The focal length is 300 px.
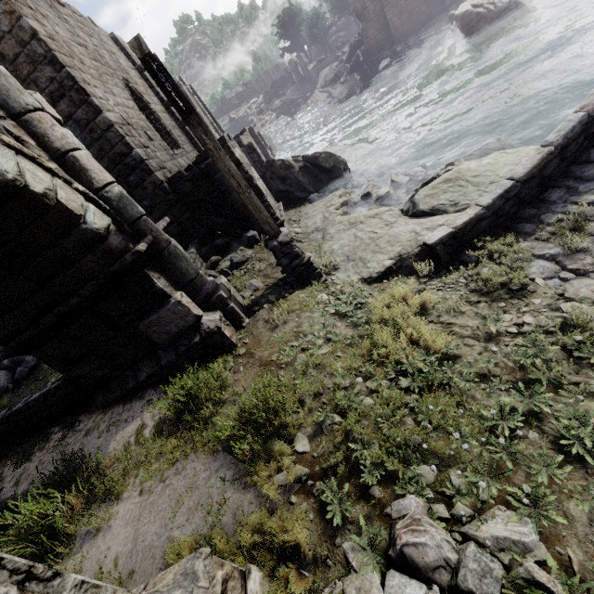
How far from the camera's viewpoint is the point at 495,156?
25.0 feet

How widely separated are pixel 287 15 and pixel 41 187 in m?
93.8

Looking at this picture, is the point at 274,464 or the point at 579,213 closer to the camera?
the point at 274,464

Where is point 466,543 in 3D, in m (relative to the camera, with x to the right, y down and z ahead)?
(1.32, 1.92, 2.32)

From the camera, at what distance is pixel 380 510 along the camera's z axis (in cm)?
281

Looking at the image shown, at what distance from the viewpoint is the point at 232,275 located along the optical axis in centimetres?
838

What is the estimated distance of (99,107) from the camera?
7789 millimetres

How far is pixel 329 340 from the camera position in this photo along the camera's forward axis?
495cm

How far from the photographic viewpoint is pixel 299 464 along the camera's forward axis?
11.3ft

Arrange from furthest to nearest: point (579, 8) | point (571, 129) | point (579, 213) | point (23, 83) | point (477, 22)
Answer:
point (477, 22) > point (579, 8) > point (23, 83) > point (571, 129) > point (579, 213)

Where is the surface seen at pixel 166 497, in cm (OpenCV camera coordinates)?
(-160, 246, 364)

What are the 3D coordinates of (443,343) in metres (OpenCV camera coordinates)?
(2.01, 0.64, 4.07)

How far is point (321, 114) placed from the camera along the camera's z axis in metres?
38.1

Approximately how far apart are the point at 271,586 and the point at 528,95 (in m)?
18.5

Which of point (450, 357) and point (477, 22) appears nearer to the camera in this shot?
point (450, 357)

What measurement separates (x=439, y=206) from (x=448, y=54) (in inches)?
987

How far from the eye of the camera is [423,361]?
3.81m

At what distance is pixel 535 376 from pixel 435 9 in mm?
41495

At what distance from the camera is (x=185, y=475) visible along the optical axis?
381 centimetres

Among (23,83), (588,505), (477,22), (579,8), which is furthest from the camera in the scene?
(477,22)

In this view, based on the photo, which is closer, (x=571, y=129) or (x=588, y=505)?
(x=588, y=505)

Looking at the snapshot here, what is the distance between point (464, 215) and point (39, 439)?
8.99 m

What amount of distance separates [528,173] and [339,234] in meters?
4.51
